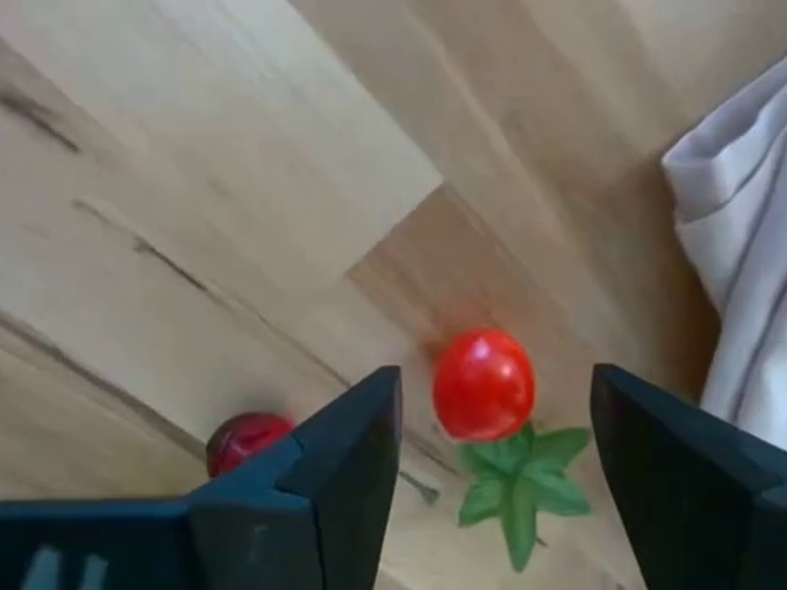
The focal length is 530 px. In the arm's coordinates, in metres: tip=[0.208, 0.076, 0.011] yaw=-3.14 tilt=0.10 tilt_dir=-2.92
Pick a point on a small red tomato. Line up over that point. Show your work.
Small red tomato: pixel (482, 376)
Where the gripper would land: (492, 356)
Gap right in the image ≈ -0.002 m
Gap up in the image ≈ -0.004 m
Image right, in the arm's axes = (cos(yaw), sin(yaw)) = (cos(-3.14), sin(-3.14)) = (-1.000, -0.002)
Image up, in the arm's axes = (-sin(yaw), cos(yaw)) = (0.002, -1.000)
Move = gap right * image right + gap up * image up = -0.002 * (-1.000, -0.002) + (-0.004) * (0.002, -1.000) = (0.002, 0.004) m
Goal = tip + move = (0.208, 0.076) + (0.002, 0.004) = (0.210, 0.080) m
Distance to move = sqrt(0.002^2 + 0.004^2) = 0.004 m
Lined up before moving (within 0.02 m)? 0.004 < 0.02, so yes
